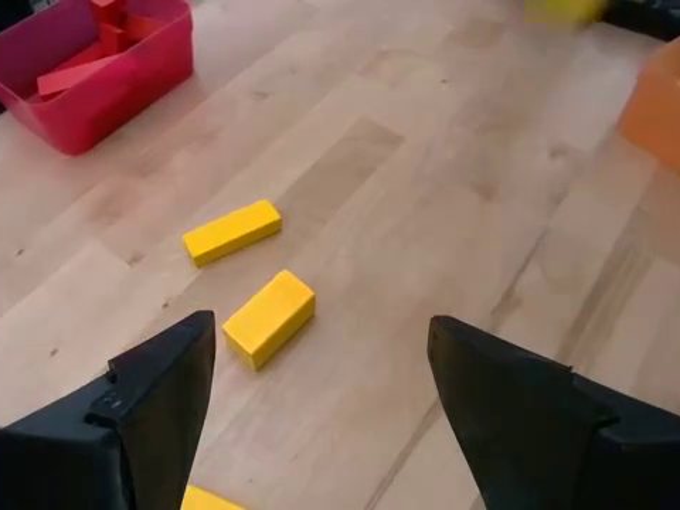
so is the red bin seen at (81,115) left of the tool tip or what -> yes
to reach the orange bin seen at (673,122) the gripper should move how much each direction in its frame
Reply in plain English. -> Looks like 305 mm to the right, 35 mm up and 284 mm forward.
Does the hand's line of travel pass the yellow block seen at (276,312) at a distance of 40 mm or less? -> no
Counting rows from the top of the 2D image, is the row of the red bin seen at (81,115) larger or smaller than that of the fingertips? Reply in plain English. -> The row number is smaller for the red bin seen at (81,115).
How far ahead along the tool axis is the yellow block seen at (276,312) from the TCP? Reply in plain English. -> 175 mm from the fingertips.
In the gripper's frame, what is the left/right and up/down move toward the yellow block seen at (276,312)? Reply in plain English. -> The in-plane displacement from the gripper axis to the yellow block seen at (276,312) amounts to 12 mm to the left and 80 mm down.
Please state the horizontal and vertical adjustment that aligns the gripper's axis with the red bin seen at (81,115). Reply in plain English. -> The alignment correction needed for the red bin seen at (81,115) in gripper coordinates is 186 mm to the left and 38 mm up.
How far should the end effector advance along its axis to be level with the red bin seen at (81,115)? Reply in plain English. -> About 327 mm, forward only.
